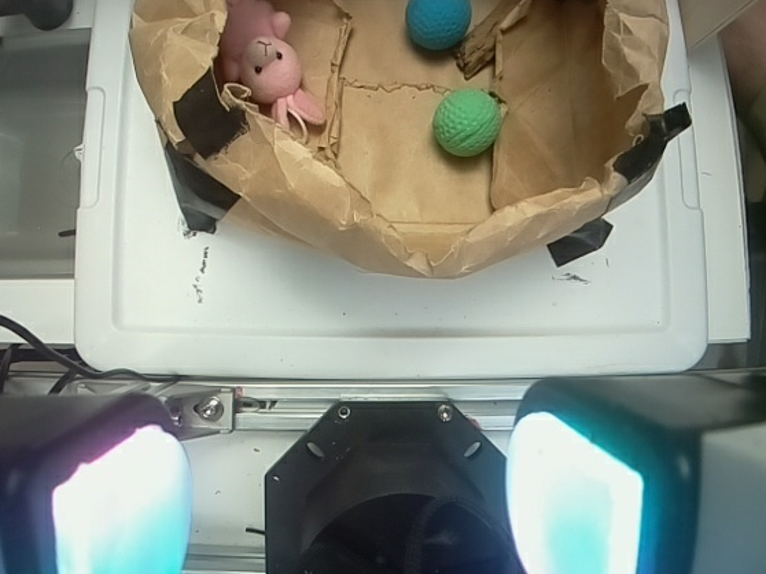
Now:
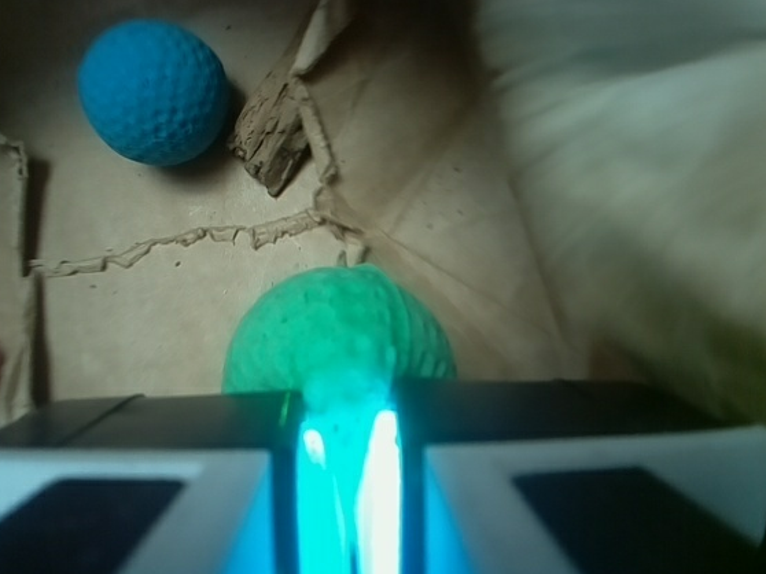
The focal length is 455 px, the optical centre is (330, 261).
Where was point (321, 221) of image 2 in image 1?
[491, 94]
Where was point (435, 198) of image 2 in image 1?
[537, 100]
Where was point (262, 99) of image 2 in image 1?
[480, 33]
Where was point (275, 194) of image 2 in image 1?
[467, 78]
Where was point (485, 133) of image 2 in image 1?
[564, 78]
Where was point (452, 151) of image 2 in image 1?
[549, 82]
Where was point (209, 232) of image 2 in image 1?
[432, 87]
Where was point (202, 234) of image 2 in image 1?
[429, 86]
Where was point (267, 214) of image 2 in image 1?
[461, 86]
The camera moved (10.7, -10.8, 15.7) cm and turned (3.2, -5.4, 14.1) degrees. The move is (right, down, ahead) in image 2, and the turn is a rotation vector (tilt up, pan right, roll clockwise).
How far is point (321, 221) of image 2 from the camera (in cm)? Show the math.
In image 1: (491, 94)
Lens distortion: small
Corrected for the turn = (491, 94) rotated by (-3.2, 5.4, -14.1) degrees = (493, 77)
Shift in x = 493 − 321 = 172 px
Pixels from centre = 493 − 330 = 163 px
Depth = (focal length × move right − pixels from centre × move ahead) ÷ shift = (455 × 10.7 − 163 × 15.7) ÷ 172 = (4868.5 − 2559.1) ÷ 172 = 2309.4 ÷ 172 = 13.4 cm
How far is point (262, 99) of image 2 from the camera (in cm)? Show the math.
In image 1: (480, 33)
Lens distortion: small
Corrected for the turn = (480, 33) rotated by (-3.2, 5.4, -14.1) degrees = (466, 23)
Shift in x = 466 − 262 = 204 px
Pixels from centre = 466 − 330 = 136 px
Depth = (focal length × move right − pixels from centre × move ahead) ÷ shift = (455 × 10.7 − 136 × 15.7) ÷ 204 = (4868.5 − 2135.2) ÷ 204 = 2733.3 ÷ 204 = 13.4 cm
